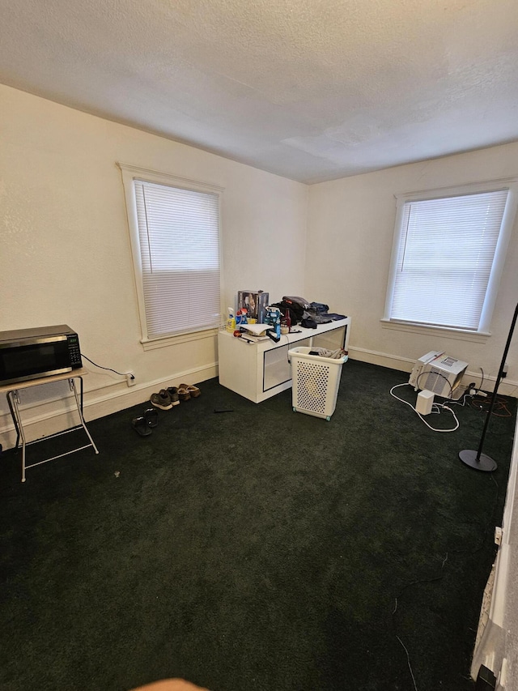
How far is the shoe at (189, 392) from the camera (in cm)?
297.9
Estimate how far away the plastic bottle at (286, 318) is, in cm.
318.9
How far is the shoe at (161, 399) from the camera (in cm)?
280.3
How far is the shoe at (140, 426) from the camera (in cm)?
243.1
